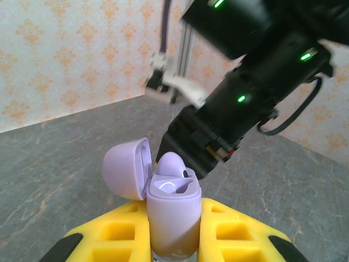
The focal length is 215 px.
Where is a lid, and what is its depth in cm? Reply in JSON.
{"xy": [126, 166], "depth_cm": 7.1}
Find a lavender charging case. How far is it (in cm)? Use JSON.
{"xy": [173, 209], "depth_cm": 6.9}
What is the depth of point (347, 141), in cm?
62.2
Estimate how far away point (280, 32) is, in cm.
17.7
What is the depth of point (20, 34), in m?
0.492
